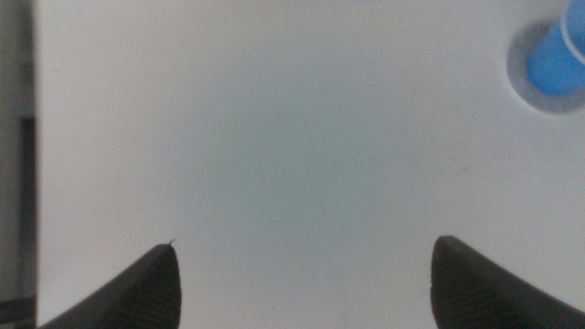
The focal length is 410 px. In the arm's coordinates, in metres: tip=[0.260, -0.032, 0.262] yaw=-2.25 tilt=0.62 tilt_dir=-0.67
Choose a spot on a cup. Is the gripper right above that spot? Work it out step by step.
Cup: at (558, 63)
Going straight down, the gripper lands at: (307, 265)
Offset right in the picture ≈ 0.218 m
Offset up in the picture ≈ 0.154 m
Picture right, in the arm's axes = (cos(yaw), sin(yaw)) = (cos(-2.25), sin(-2.25)) = (-0.628, -0.778)
Picture up, in the arm's axes = (-sin(yaw), cos(yaw)) = (0.778, -0.628)
Move = offset right × picture right + offset up × picture up = 0.218 × (-0.628, -0.778) + 0.154 × (0.778, -0.628) = (-0.017, -0.266) m
Goal = tip + move = (0.260, -0.032) + (-0.017, -0.266) = (0.243, -0.298) m
Distance to move = √((-0.017)² + (-0.266)²) = 0.267 m
Lined up (within 0.02 m)? 0.267 ≥ 0.02, so no
